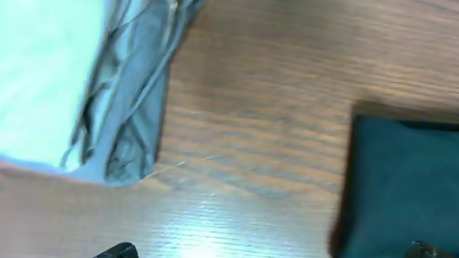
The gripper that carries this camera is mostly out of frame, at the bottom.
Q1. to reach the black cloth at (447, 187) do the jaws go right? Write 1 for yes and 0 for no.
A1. 1

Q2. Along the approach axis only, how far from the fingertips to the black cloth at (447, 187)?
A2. 16.6cm.

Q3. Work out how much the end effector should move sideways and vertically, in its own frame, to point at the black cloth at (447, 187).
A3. Right: 17.4cm, down: 7.7cm.

